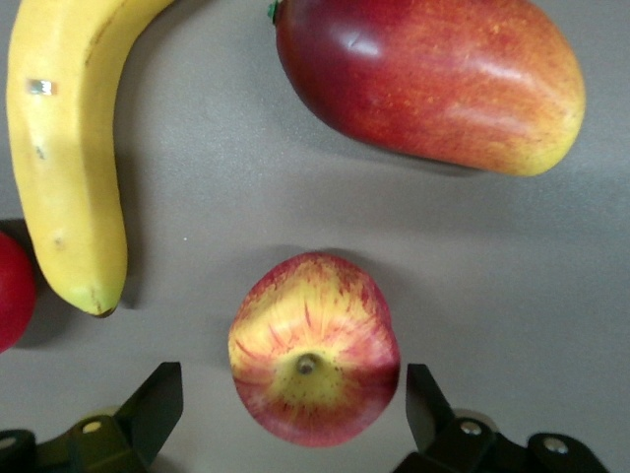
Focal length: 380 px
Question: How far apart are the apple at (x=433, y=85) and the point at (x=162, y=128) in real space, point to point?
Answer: 0.134 meters

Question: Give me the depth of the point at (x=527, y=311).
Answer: 0.189 meters

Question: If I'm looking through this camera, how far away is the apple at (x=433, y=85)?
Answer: 0.124 meters

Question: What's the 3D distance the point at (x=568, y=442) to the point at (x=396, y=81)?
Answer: 0.114 meters

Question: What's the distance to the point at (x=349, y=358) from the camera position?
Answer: 0.135 meters

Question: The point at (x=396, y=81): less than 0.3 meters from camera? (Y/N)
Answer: Y

